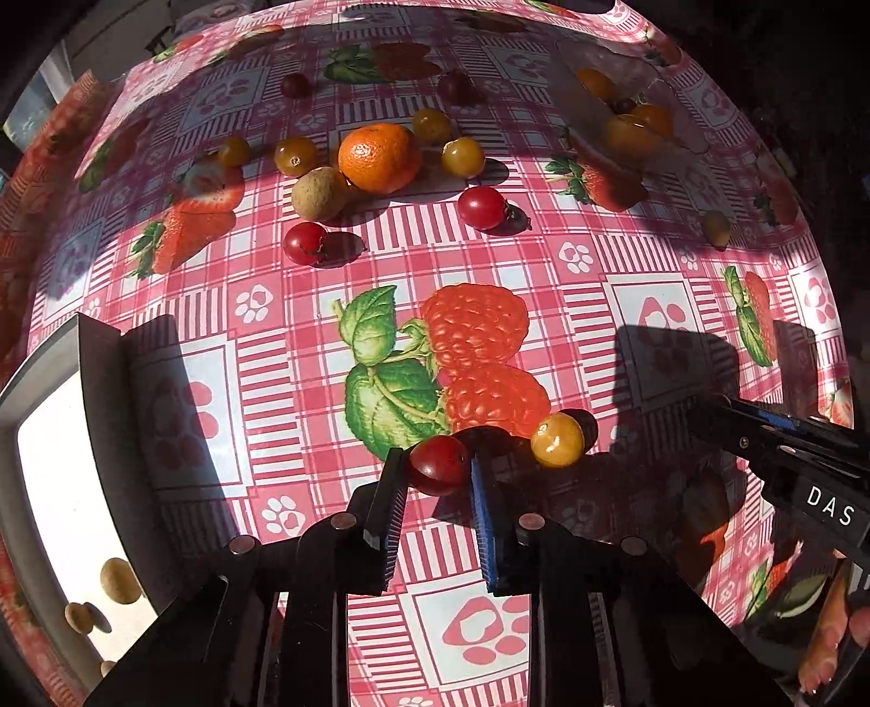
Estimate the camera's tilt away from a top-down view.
about 13°

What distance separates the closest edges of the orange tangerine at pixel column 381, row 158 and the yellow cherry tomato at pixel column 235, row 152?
about 0.07 meters

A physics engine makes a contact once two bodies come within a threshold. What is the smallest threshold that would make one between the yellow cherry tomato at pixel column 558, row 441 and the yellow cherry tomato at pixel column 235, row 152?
about 0.20 meters

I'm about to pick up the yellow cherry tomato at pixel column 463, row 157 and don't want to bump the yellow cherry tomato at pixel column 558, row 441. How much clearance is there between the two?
about 0.12 meters

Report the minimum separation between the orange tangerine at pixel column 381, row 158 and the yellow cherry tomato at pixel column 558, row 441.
about 0.12 meters

